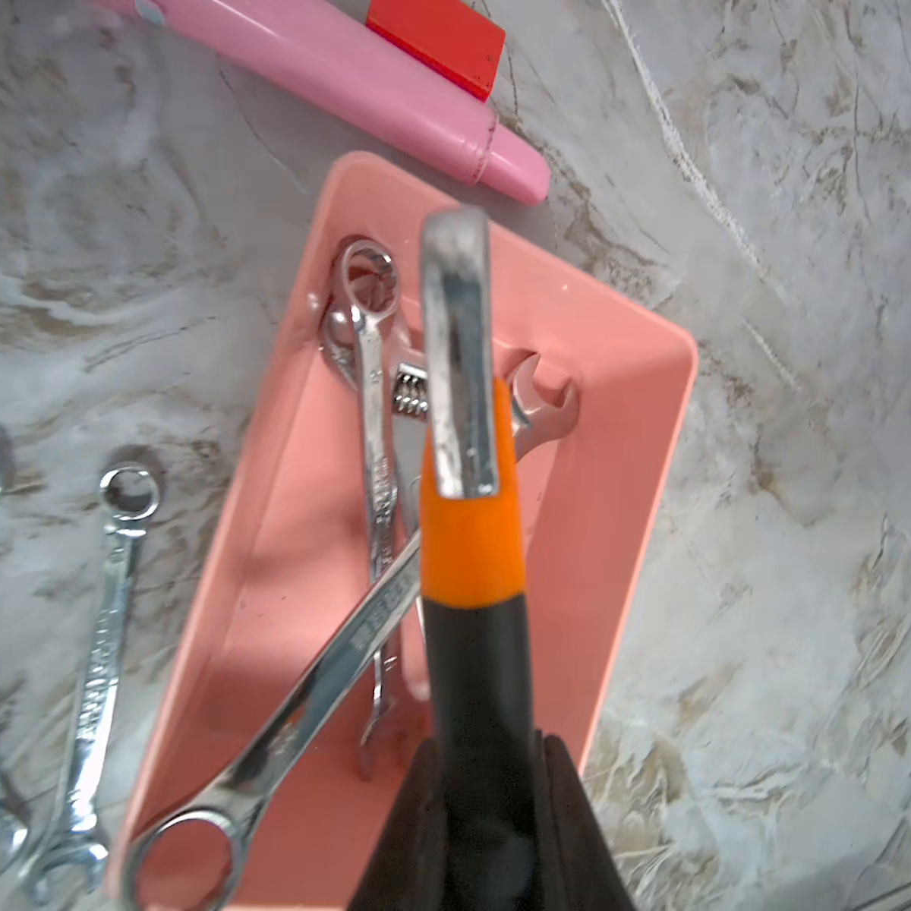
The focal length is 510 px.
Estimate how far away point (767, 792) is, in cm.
36.8
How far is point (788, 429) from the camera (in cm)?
34.9
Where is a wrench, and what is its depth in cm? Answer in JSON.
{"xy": [72, 843], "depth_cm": 21.6}
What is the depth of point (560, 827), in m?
0.06
